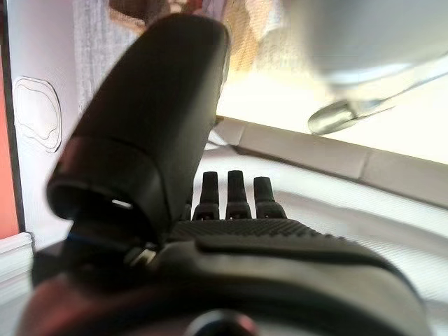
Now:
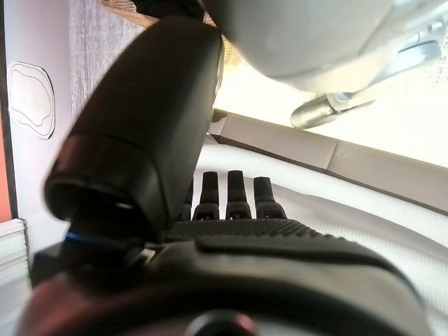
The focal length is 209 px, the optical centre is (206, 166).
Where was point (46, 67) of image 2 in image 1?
[52, 81]
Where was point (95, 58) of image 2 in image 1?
[101, 70]
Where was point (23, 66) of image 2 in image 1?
[28, 81]
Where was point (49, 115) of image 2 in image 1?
[55, 128]
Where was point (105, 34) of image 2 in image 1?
[111, 47]
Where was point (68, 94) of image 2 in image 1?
[76, 107]
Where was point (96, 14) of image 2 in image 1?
[102, 27]
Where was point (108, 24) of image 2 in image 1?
[113, 37]
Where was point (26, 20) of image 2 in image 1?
[32, 35]
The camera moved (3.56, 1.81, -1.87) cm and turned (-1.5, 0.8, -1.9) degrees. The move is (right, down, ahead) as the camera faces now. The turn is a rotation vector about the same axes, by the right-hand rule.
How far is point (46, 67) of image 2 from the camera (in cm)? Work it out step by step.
Same point in image 1: (52, 81)
Lens distortion: small
Without the rotation = (52, 81) rotated by (1.5, -0.8, 1.9) degrees = (49, 68)
Disparity in x = 49 − 46 = 3 px, too small to triangulate
Depth by eye ≈ 167.9 cm
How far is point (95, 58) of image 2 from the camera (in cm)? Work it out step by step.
Same point in image 1: (101, 70)
Lens distortion: small
Without the rotation = (101, 70) rotated by (1.5, -0.8, 1.9) degrees = (99, 59)
Disparity in x = 99 − 95 = 4 px, too small to triangulate
Depth by eye ≈ 133.4 cm
